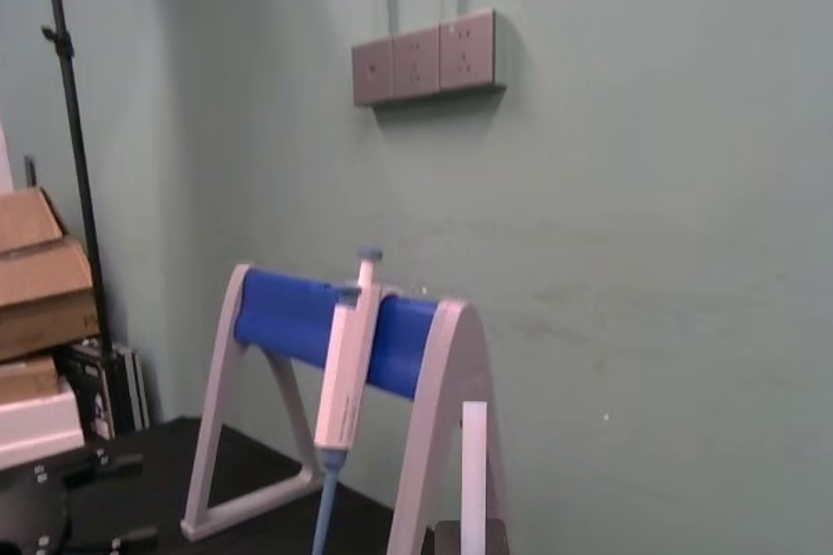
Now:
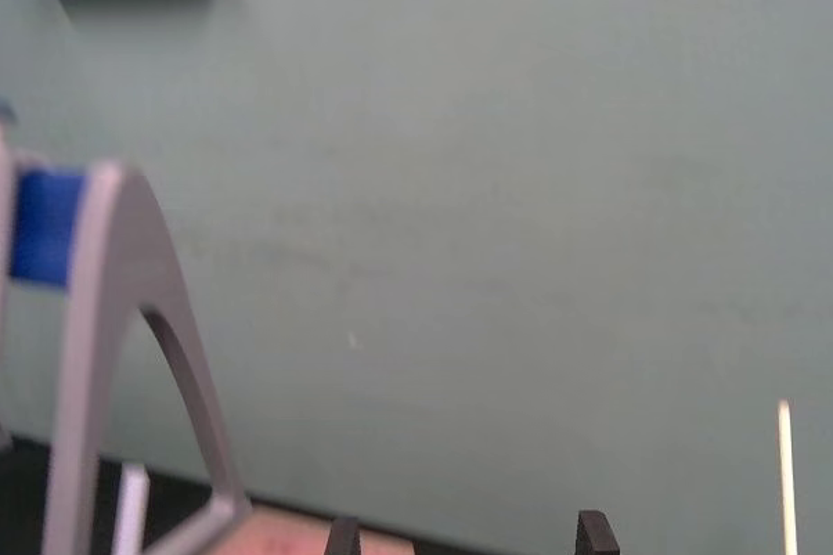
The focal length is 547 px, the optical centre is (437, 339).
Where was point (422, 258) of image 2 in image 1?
[688, 341]
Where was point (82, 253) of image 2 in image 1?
[427, 374]
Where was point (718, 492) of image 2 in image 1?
out of view
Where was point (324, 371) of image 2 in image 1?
[574, 442]
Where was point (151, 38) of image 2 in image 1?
[440, 140]
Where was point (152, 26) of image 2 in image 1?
[442, 131]
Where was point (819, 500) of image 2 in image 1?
out of view
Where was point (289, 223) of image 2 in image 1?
[551, 300]
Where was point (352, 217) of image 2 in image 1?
[614, 298]
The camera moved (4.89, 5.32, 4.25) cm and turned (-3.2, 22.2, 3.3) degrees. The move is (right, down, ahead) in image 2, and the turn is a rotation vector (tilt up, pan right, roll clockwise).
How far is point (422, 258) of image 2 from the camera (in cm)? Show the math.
Match in image 1: (688, 341)
Lens distortion: small
With the camera's turn undone = (688, 341) rotated by (3.2, -22.2, -3.3) degrees = (460, 304)
Parallax in y = 304 - 258 = 46 px
Pixels from centre = 304 - 339 = -35 px
Depth = (focal length * move down - pixels from centre * move ahead) / parallax = (547 * 5.32 - (-35) * 4.25) / 46 = (2910.04 - (-148.75)) / 46 = 3058.79 / 46 = 66.5 cm
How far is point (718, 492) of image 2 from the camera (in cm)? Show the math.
Match in image 1: out of view, so can't triangulate
Estimated depth ~ 63.3 cm
